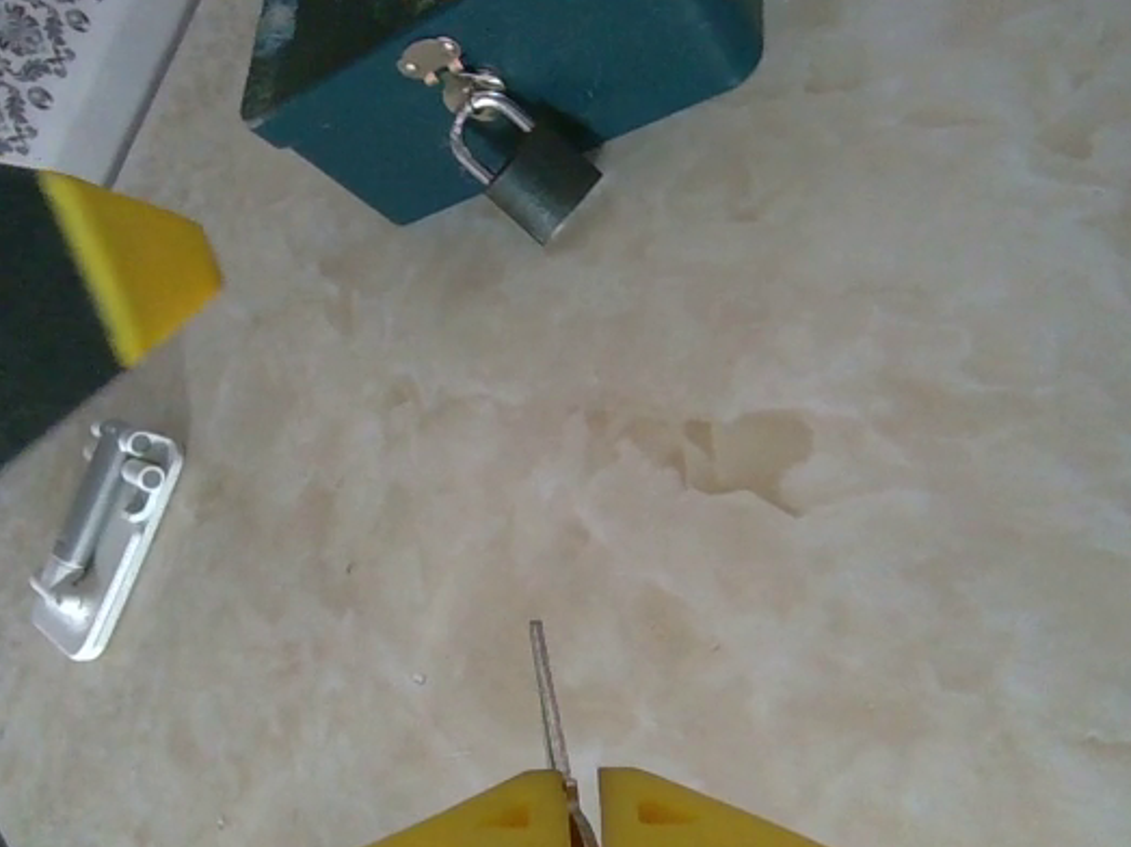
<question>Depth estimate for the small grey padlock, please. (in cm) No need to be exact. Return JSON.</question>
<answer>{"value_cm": 28}</answer>
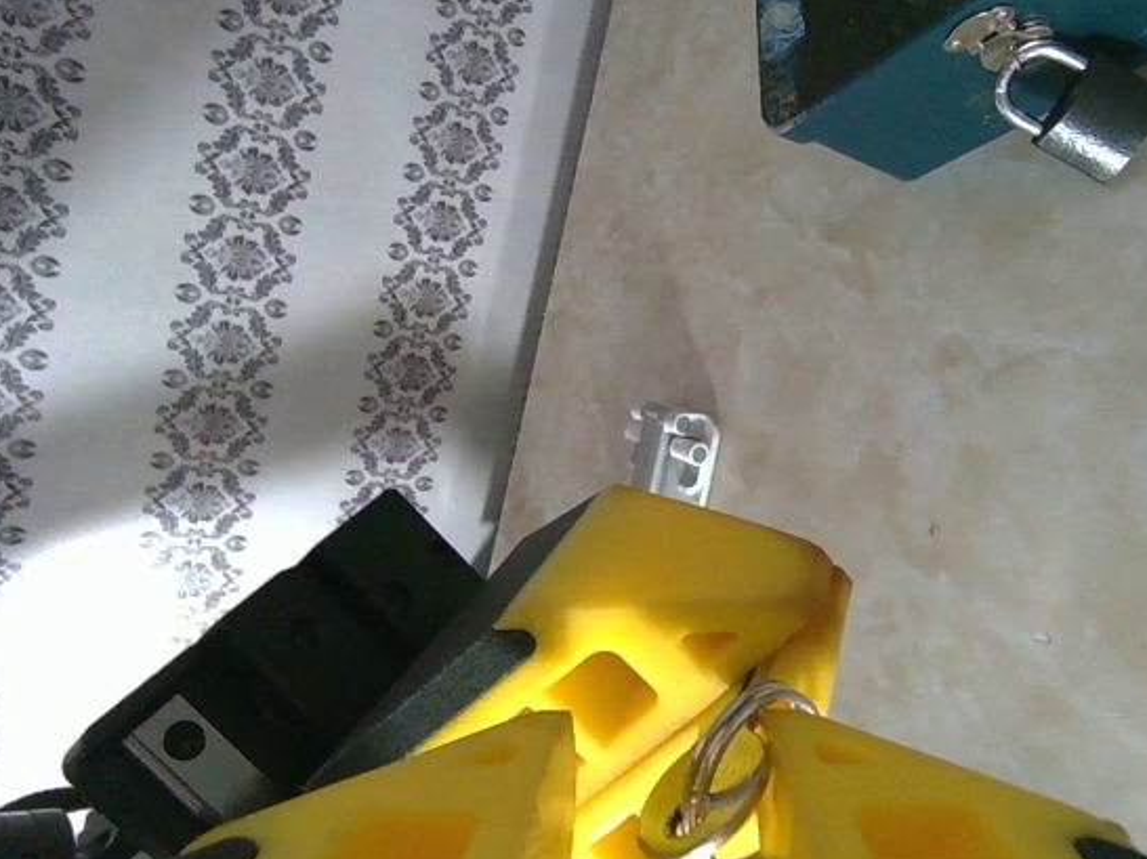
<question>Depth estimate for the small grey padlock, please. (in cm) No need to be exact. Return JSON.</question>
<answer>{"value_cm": 26}</answer>
